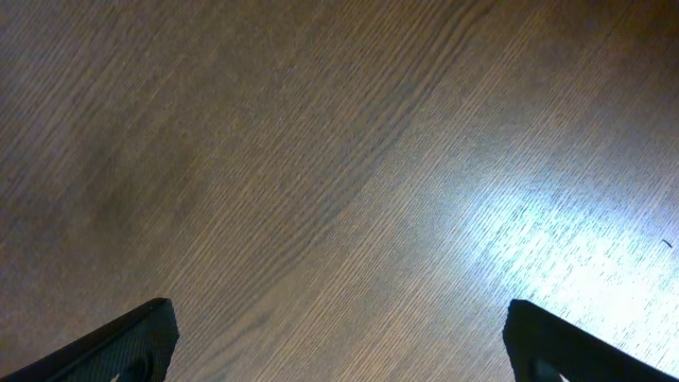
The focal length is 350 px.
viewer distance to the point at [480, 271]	25.3 cm
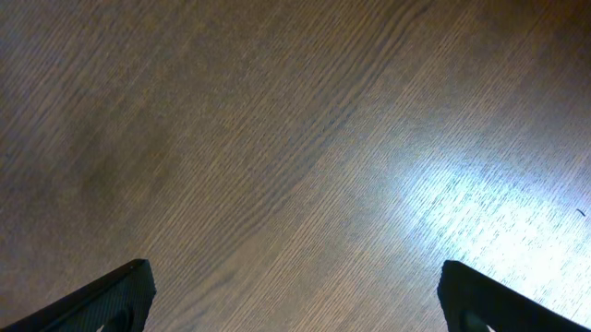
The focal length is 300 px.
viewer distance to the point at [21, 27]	21.7 cm
